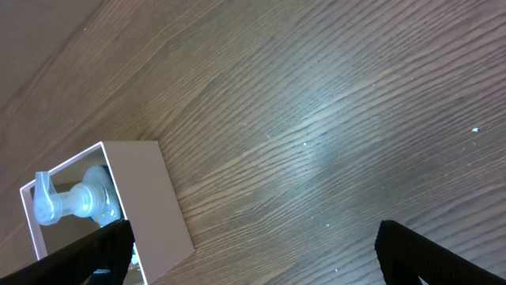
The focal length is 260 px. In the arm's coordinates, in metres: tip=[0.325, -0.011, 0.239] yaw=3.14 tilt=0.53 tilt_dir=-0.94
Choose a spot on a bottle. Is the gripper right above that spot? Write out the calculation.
Bottle: pixel (90, 201)
Where the gripper would land: (315, 167)
Offset right in the picture ~ -0.249 m
Offset up in the picture ~ -0.039 m
Picture right, in the arm's axes = (cos(yaw), sin(yaw)) = (cos(3.14), sin(3.14)) = (-1.000, 0.002)
Picture up, in the arm's axes = (-sin(yaw), cos(yaw)) = (-0.002, -1.000)
Move = offset right * picture right + offset up * picture up = -0.249 * (-1.000, 0.002) + (-0.039) * (-0.002, -1.000) = (0.249, 0.039) m
New position = tip + move = (0.325, -0.011) + (0.249, 0.039) = (0.574, 0.028) m
Length of the move = sqrt(0.249**2 + 0.039**2) = 0.252 m
Lined up (within 0.02 m)? 0.252 >= 0.02, so no
